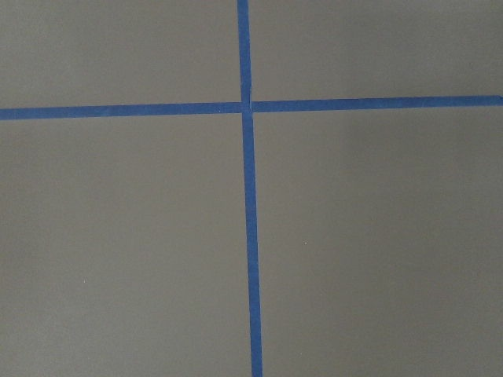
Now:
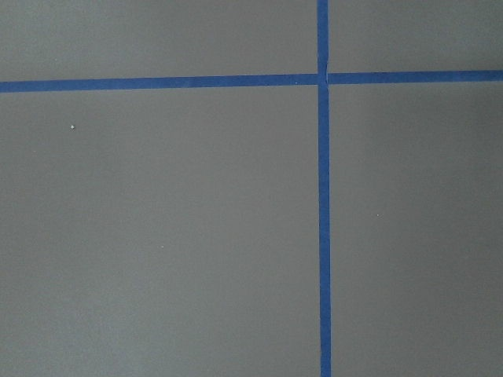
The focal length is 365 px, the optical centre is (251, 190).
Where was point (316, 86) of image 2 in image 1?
[240, 114]
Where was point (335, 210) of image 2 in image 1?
[262, 237]
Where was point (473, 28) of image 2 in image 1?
[390, 57]
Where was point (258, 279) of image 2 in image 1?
[187, 309]
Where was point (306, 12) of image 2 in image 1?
[228, 41]
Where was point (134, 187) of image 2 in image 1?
[55, 219]
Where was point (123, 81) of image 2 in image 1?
[41, 110]
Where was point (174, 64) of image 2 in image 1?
[94, 93]
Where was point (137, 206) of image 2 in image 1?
[59, 239]
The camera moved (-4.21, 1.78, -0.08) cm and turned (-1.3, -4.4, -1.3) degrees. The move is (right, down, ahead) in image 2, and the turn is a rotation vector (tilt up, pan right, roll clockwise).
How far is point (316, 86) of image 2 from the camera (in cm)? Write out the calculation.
In image 1: (240, 114)
Lens distortion: small
Corrected for the turn = (240, 114) rotated by (1.3, 4.4, 1.3) degrees = (270, 105)
Shift in x = 270 - 316 = -46 px
Pixels from centre = 270 - 251 = 19 px
Depth = (focal length · move right - pixels from centre · move ahead) / shift = (365 · (-4.21) - 19 · (-0.08)) / (-46) = (-1536.65 - (-1.52)) / (-46) = -1535.13 / (-46) = 33.4 cm
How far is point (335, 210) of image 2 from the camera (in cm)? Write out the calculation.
In image 1: (262, 237)
Lens distortion: small
Corrected for the turn = (262, 237) rotated by (1.3, 4.4, 1.3) degrees = (289, 229)
Shift in x = 289 - 335 = -46 px
Pixels from centre = 289 - 251 = 38 px
Depth = (focal length · move right - pixels from centre · move ahead) / shift = (365 · (-4.21) - 38 · (-0.08)) / (-46) = (-1536.65 - (-3.04)) / (-46) = -1533.61 / (-46) = 33.3 cm
